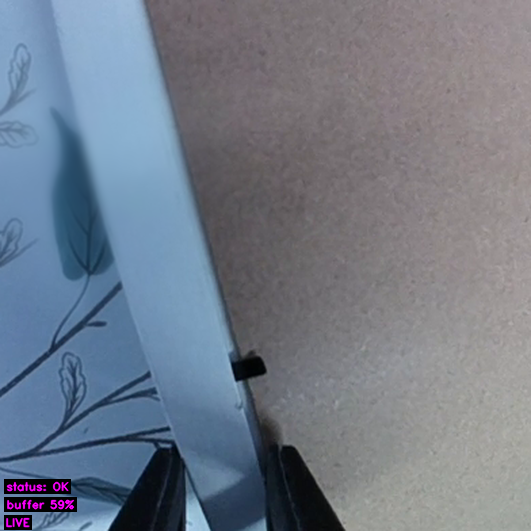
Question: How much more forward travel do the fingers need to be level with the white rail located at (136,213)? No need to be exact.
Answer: 16 millimetres.

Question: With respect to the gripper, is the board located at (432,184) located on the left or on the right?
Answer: Right.

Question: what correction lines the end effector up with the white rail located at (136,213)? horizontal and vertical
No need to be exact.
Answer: Left 17 millimetres, then up 53 millimetres.

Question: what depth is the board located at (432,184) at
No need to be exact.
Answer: 98 millimetres.

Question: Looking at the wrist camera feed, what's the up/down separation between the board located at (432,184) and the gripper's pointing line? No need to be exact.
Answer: Up 55 millimetres.

